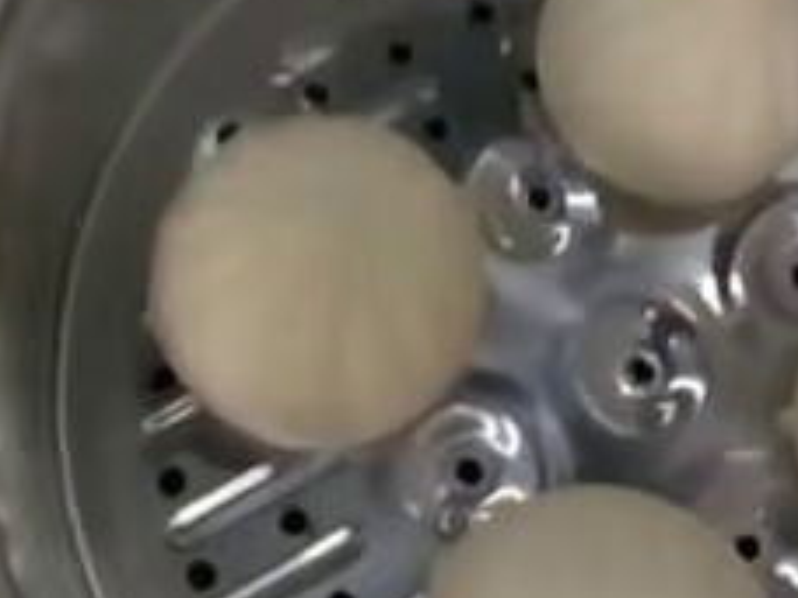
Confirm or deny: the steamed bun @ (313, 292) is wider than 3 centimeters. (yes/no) yes
